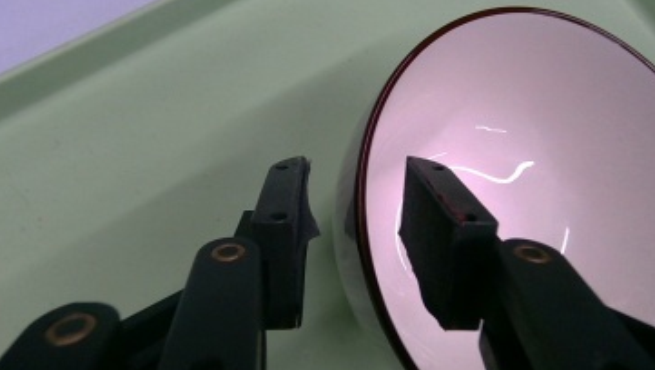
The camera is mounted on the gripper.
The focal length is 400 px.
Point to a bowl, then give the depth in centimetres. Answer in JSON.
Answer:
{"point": [548, 164], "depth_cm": 14.3}
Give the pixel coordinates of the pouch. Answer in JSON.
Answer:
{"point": null}
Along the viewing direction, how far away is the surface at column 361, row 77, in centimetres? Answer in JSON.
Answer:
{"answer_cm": 16.4}
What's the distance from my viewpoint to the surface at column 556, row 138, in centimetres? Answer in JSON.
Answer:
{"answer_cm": 13.8}
